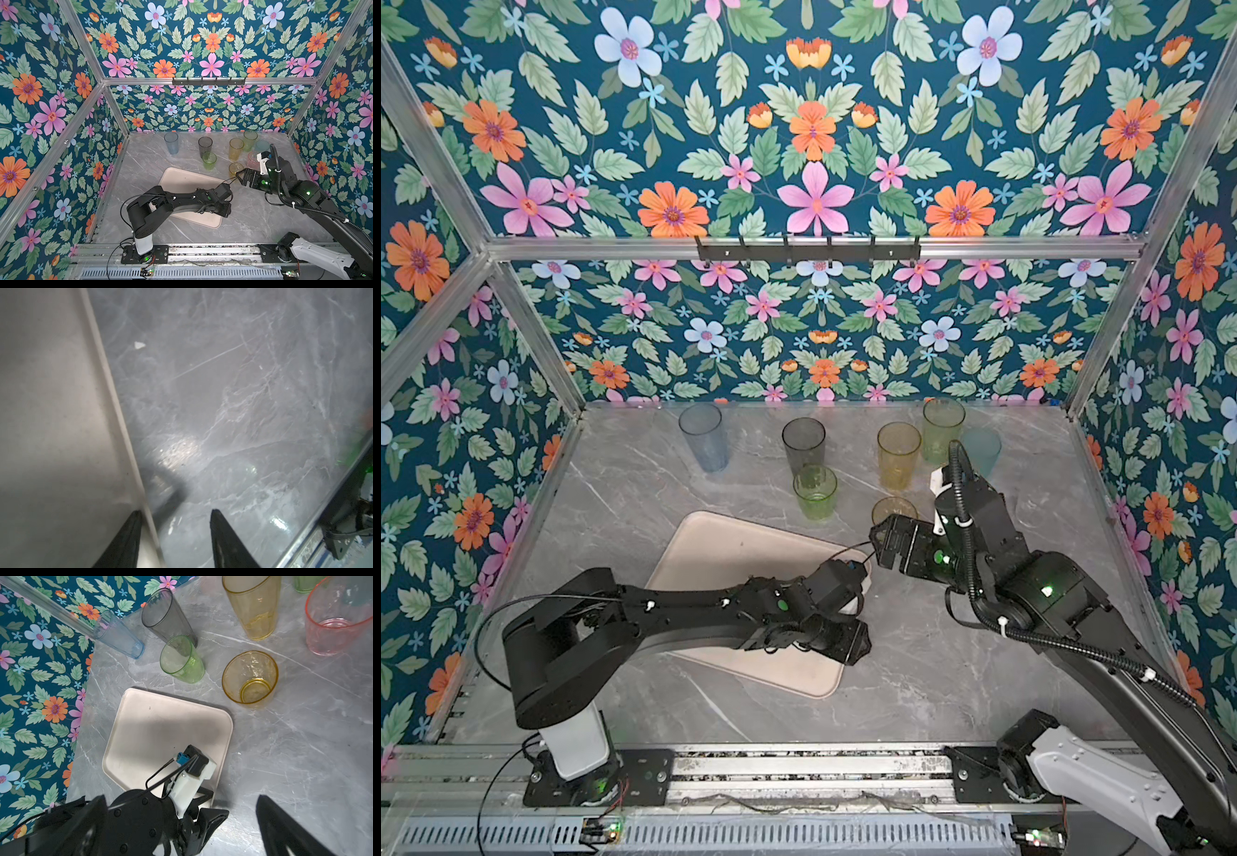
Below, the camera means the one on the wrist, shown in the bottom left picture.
| claw alignment to the pink tumbler located at [345, 620] | right 29 cm and up 10 cm |
| the pink tumbler located at [345, 620] along-axis offset from the gripper tips | 24 cm |
